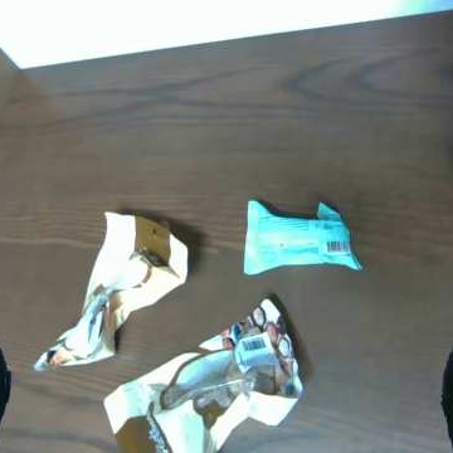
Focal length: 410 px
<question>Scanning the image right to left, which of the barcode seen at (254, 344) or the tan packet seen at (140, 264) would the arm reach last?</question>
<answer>the tan packet</answer>
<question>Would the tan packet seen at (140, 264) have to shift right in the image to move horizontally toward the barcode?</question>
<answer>yes</answer>
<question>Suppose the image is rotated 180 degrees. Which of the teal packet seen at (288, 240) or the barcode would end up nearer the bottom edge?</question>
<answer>the teal packet</answer>
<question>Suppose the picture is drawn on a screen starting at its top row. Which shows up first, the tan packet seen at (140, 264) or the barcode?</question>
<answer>the tan packet</answer>
